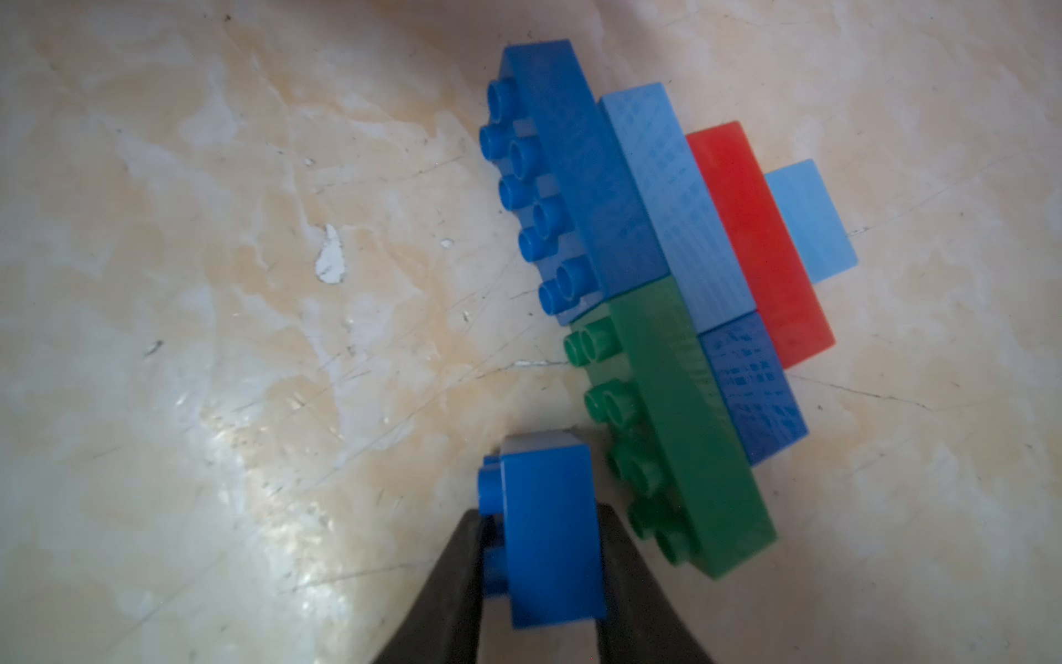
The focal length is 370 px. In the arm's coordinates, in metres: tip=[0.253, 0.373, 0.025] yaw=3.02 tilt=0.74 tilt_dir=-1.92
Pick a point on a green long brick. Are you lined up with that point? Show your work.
Green long brick: at (676, 452)
Spot straight below the gripper: (536, 539)
Gap right in the image ≈ 0.030 m
Gap up in the image ≈ 0.021 m
Image right, in the arm's axes = (cos(yaw), sin(yaw)) = (cos(3.02), sin(3.02)) = (-0.993, 0.121)
Image up, in the arm's axes = (-sin(yaw), cos(yaw)) = (-0.121, -0.993)
Move = gap right × image right + gap up × image up = 0.030 × (-0.993, 0.121) + 0.021 × (-0.121, -0.993) = (-0.032, -0.017) m
New position = tip + move = (0.253, 0.373) + (-0.032, -0.017) = (0.221, 0.356) m
Distance to move = √((-0.032)² + (-0.017)²) = 0.036 m
Lined up (within 0.02 m)? 0.036 ≥ 0.02, so no
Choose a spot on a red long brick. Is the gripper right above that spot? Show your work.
Red long brick: at (780, 284)
Spot straight below the gripper: (536, 539)
Gap right in the image ≈ 0.064 m
Gap up in the image ≈ 0.062 m
Image right, in the arm's axes = (cos(yaw), sin(yaw)) = (cos(3.02), sin(3.02)) = (-0.993, 0.121)
Image up, in the arm's axes = (-sin(yaw), cos(yaw)) = (-0.121, -0.993)
Move = gap right × image right + gap up × image up = 0.064 × (-0.993, 0.121) + 0.062 × (-0.121, -0.993) = (-0.071, -0.054) m
New position = tip + move = (0.253, 0.373) + (-0.071, -0.054) = (0.182, 0.319) m
Distance to move = √((-0.071)² + (-0.054)²) = 0.089 m
Lined up (within 0.02 m)? 0.089 ≥ 0.02, so no
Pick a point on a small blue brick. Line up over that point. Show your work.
Small blue brick: at (739, 349)
Spot straight below the gripper: (536, 539)
Gap right in the image ≈ 0.049 m
Gap up in the image ≈ 0.044 m
Image right, in the arm's axes = (cos(yaw), sin(yaw)) = (cos(3.02), sin(3.02)) = (-0.993, 0.121)
Image up, in the arm's axes = (-sin(yaw), cos(yaw)) = (-0.121, -0.993)
Move = gap right × image right + gap up × image up = 0.049 × (-0.993, 0.121) + 0.044 × (-0.121, -0.993) = (-0.054, -0.038) m
New position = tip + move = (0.253, 0.373) + (-0.054, -0.038) = (0.199, 0.335) m
Distance to move = √((-0.054)² + (-0.038)²) = 0.066 m
Already lined up (within 0.02 m)? 0.066 ≥ 0.02, so no
